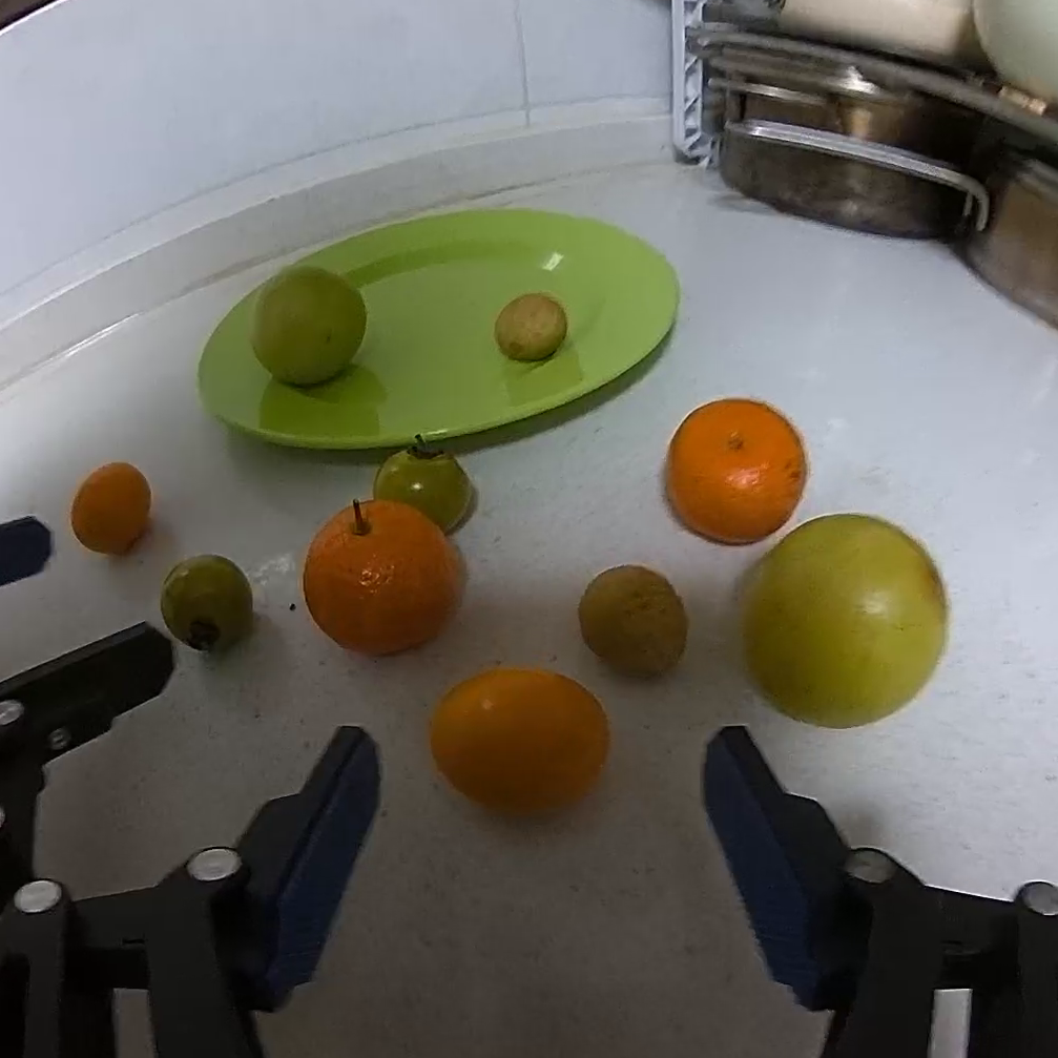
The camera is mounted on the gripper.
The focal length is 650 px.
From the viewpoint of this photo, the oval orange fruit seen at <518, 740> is 5 inches away.
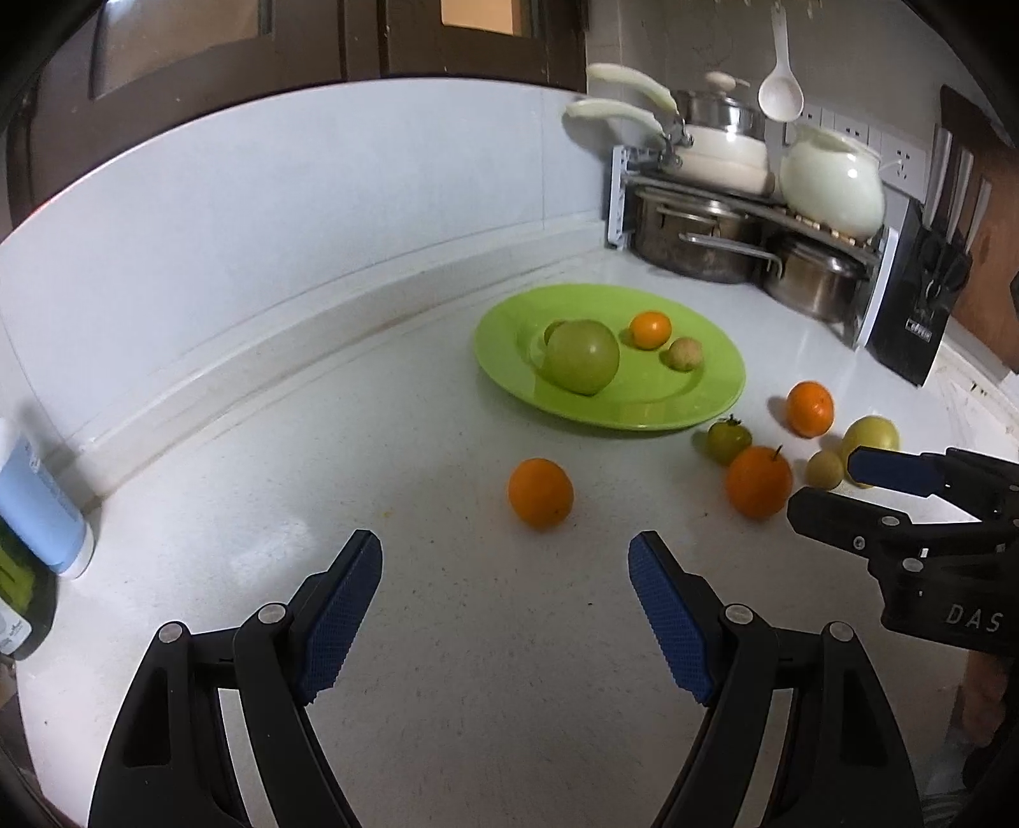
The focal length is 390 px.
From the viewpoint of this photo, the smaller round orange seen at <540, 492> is 7 inches away.
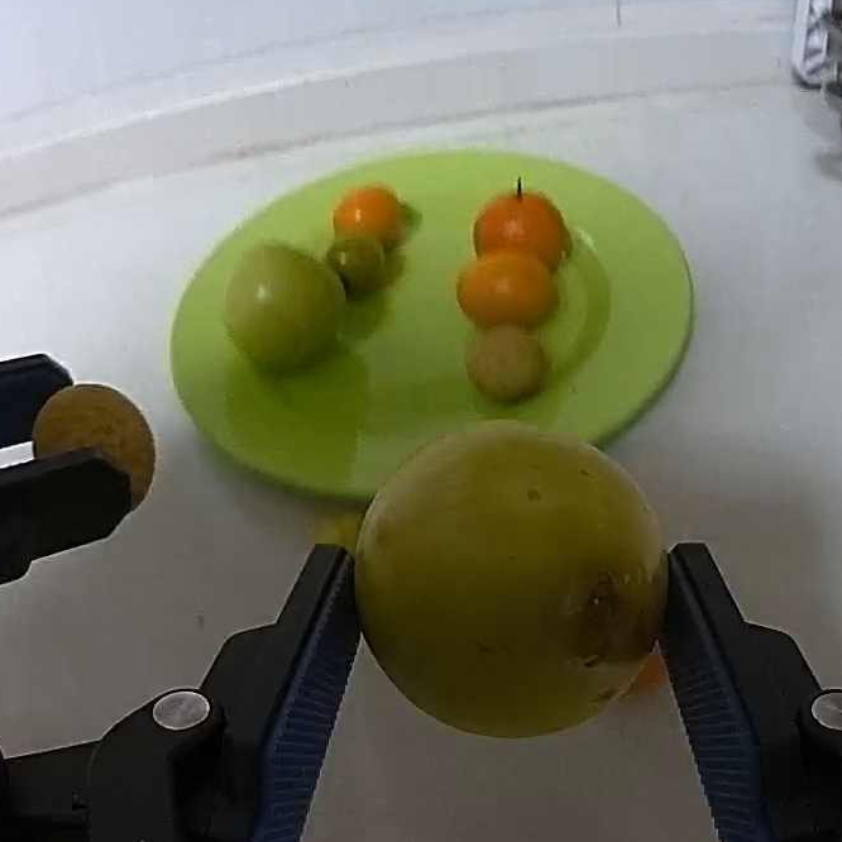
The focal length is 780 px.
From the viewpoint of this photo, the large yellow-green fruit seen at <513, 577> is 4 inches away.
